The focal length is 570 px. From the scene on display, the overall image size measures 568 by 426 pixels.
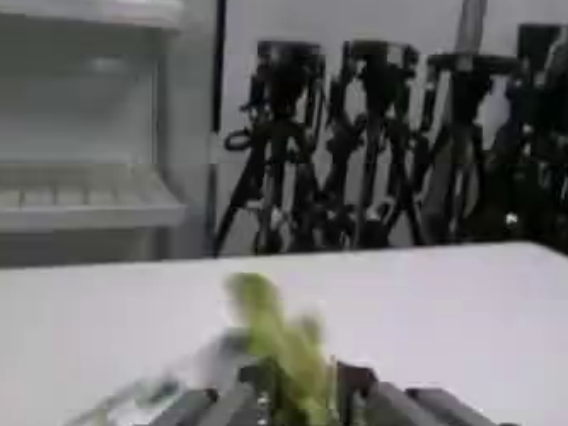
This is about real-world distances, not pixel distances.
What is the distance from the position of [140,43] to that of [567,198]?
1.184 m

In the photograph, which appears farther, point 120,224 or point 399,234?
point 399,234

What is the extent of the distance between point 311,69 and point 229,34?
485 millimetres

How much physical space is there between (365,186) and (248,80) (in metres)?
0.477

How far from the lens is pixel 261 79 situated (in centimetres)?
131.5

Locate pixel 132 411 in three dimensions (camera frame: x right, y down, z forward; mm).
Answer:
(-101, 132, 366)

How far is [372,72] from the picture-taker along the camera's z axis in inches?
54.07

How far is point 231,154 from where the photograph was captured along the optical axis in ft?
4.978

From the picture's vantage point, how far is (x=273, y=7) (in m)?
1.609

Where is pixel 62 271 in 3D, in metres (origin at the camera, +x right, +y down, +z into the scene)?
(-0.234, 0.062, 0.585)

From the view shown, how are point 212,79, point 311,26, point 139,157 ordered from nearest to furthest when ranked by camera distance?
1. point 212,79
2. point 139,157
3. point 311,26

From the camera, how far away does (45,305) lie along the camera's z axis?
1.647 ft

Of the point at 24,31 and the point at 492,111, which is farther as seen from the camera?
the point at 492,111

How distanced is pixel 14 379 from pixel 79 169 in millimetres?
962

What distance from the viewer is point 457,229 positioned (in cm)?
142.9

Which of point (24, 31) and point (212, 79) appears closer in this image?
point (212, 79)

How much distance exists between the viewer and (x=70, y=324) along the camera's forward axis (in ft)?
1.557

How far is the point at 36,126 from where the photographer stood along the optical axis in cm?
128.7

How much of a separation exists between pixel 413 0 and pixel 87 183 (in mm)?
1198

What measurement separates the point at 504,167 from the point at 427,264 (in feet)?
3.131

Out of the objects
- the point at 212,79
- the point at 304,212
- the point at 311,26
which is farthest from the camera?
the point at 311,26

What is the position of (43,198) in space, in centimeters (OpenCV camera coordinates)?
(-46.2, -2.7, 107.1)

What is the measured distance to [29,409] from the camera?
14.06 inches
